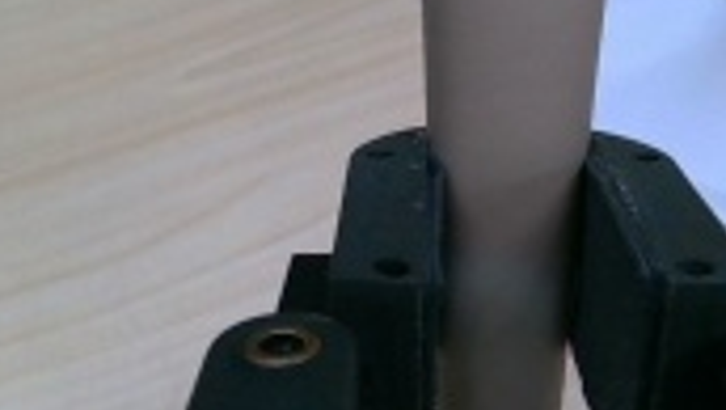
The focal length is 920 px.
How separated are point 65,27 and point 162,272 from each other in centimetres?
10.2

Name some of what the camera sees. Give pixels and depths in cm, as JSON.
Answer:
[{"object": "handle", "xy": [508, 86], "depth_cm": 8.9}]

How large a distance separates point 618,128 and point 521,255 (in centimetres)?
18.1

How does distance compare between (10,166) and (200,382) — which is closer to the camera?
(200,382)

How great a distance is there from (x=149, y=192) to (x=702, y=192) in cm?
15.9

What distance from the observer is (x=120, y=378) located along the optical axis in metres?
0.237

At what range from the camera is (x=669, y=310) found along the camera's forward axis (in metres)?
0.078

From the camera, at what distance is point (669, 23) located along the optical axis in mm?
293

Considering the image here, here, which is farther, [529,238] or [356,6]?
[356,6]

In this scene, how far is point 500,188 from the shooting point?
0.095 meters

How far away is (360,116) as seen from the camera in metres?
0.285

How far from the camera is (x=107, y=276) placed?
25.4 cm

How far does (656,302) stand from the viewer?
0.079m

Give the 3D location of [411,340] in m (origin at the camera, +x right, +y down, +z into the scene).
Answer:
(0.004, 0.012, 0.080)

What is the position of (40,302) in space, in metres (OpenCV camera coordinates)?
(-0.085, 0.026, 0.250)

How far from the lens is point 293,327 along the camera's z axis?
0.256 ft

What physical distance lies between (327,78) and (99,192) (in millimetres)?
78
